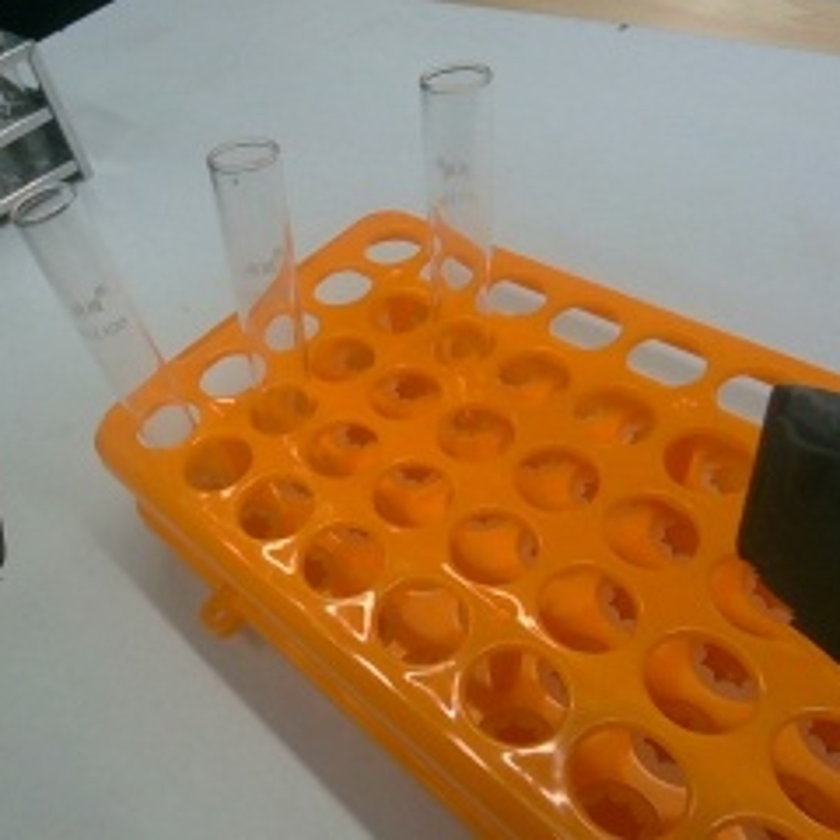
Prompt: If an object at the centre and the test tube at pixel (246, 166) were listed from right to left, would the test tube be listed after or before the centre object?
Response: after

Prompt: If the right half of the photo were blacked out, could you still see the test tube?
Response: yes

